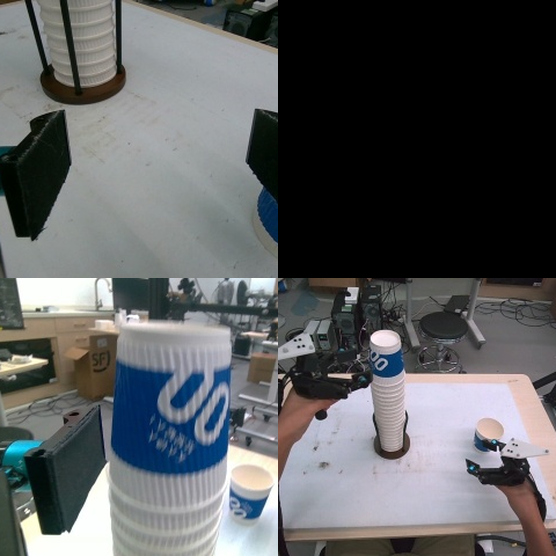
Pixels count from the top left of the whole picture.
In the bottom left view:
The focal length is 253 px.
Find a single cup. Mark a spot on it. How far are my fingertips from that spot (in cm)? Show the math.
Where the fingertips would meet: pixel (197, 433), depth ≈ 11.4 cm
Single cup: pixel (248, 492), depth ≈ 42.4 cm
Ahead = object depth - fingertip depth = 42.4 - 11.4 = 31.0 cm
Right of the fingertips ≈ 11.2 cm
Down from the fingertips ≈ 12.1 cm
Total distance = √(ahead² + right² + down²) = √(31.0² + 11.2² + 12.1²) = 35.1 cm
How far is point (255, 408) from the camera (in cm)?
264.6
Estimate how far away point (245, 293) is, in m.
4.271
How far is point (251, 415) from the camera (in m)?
2.616
